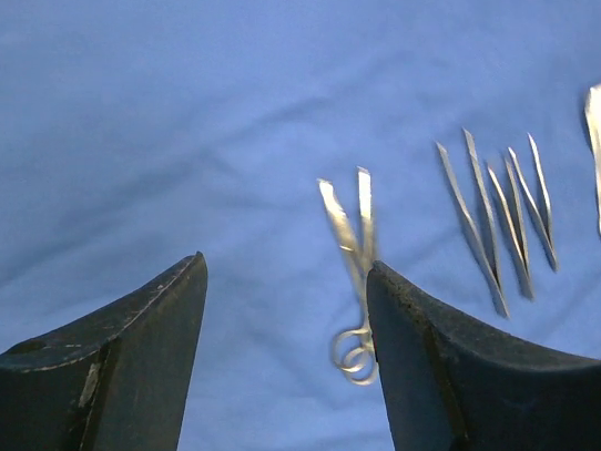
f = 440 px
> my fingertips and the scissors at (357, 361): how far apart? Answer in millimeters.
about 158 mm
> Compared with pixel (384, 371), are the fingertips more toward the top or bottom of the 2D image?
top
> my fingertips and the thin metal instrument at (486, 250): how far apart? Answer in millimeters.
about 188 mm
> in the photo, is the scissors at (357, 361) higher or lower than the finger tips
lower
